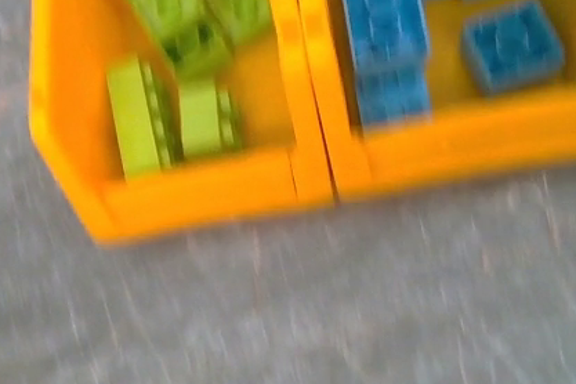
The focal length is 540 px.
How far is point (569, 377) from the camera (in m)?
0.226
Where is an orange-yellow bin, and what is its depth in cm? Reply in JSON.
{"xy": [84, 31], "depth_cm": 27.3}
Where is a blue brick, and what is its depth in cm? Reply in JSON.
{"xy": [511, 46], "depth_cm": 24.0}
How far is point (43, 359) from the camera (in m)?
0.296
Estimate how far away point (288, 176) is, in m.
0.237
